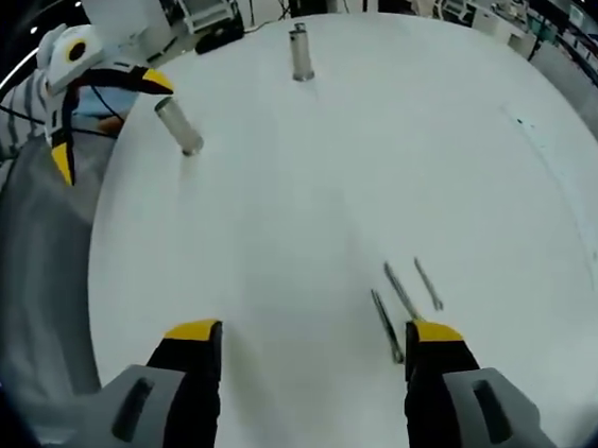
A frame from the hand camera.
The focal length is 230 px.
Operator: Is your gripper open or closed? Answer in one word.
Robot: Open
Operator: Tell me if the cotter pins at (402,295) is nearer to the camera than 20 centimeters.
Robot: Yes.
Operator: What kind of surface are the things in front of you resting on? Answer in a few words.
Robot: A white tabletop
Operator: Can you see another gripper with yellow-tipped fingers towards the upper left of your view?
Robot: Yes, there is another gripper with yellow fingertips at the upper left.
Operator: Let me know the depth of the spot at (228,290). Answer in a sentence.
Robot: The spot at (228,290) appears at a camera distance of 14 centimeters.
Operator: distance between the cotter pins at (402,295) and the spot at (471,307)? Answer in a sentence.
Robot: The Euclidean distance from the cotter pins at (402,295) to the spot at (471,307) measures 6 centimeters.
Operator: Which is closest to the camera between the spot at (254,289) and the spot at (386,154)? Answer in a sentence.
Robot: Between the spot at (254,289) and the spot at (386,154), the one more in the foreground is the spot at (254,289).
